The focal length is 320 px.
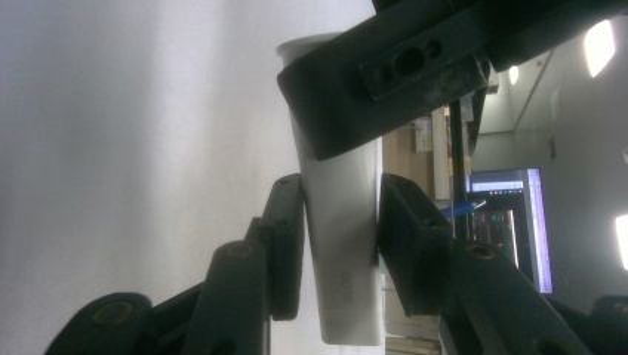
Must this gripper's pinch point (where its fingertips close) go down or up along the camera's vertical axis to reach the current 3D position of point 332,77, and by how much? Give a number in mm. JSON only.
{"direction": "up", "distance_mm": 28}

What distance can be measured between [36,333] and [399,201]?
100 mm

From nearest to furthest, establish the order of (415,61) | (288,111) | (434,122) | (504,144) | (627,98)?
1. (415,61)
2. (288,111)
3. (434,122)
4. (627,98)
5. (504,144)

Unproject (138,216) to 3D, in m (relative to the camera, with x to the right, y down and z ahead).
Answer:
(-0.062, 0.014, 0.114)

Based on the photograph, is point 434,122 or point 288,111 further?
point 434,122

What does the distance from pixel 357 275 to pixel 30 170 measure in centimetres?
9.2

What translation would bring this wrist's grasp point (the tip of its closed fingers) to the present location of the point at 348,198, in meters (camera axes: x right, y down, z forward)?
(0.000, -0.001, -0.030)

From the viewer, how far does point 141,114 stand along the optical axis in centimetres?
11.7

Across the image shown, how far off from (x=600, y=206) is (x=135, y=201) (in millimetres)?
3871

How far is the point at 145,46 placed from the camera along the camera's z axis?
4.73 inches

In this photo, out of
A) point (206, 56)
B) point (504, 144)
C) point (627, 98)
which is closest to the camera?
point (206, 56)

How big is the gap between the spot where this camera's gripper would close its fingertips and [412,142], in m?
1.71

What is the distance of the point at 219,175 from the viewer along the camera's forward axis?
0.16m

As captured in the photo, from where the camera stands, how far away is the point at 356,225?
84 mm

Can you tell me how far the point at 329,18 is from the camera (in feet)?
1.04

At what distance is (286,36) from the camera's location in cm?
23.0

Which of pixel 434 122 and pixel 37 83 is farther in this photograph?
pixel 434 122

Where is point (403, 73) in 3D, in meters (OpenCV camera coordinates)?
(0.019, -0.022, 0.066)

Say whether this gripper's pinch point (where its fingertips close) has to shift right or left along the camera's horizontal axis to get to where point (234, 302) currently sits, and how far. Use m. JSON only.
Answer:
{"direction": "left", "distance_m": 0.022}

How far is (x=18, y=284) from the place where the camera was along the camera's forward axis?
0.08 meters

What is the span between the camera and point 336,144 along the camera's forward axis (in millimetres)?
72

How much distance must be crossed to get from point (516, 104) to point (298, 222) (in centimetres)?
484.8

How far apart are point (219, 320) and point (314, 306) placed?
0.21 metres

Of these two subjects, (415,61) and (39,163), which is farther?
(39,163)

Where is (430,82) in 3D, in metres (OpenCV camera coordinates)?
(0.024, -0.020, 0.066)

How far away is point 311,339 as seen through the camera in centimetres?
24.0

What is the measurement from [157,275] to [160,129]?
0.183 feet
